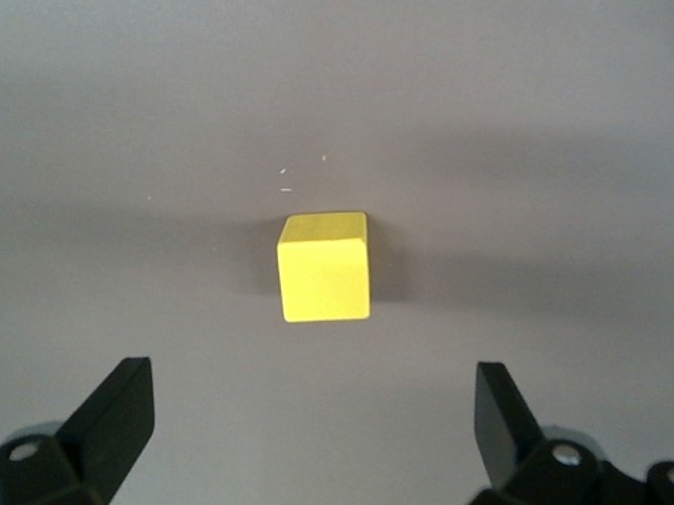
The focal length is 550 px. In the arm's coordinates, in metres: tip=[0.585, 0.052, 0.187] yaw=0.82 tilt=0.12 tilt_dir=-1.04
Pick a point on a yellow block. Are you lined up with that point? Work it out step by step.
Yellow block: at (321, 250)
Where the gripper would land: (345, 202)
Gap right in the image ≈ -0.012 m
Gap up in the image ≈ -0.014 m
Image right, in the arm's axes = (cos(yaw), sin(yaw)) = (cos(0.82), sin(0.82)) = (0.682, 0.731)
Image up, in the arm's axes = (-sin(yaw), cos(yaw)) = (-0.731, 0.682)
Move = gap right * image right + gap up * image up = -0.012 * (0.682, 0.731) + (-0.014) * (-0.731, 0.682) = (0.002, -0.018) m
Target = tip + move = (0.585, 0.052) + (0.002, -0.018) = (0.587, 0.034) m
Distance to move = sqrt(0.002^2 + (-0.018)^2) = 0.018 m
Lined up (within 0.02 m)? 0.018 < 0.02, so yes
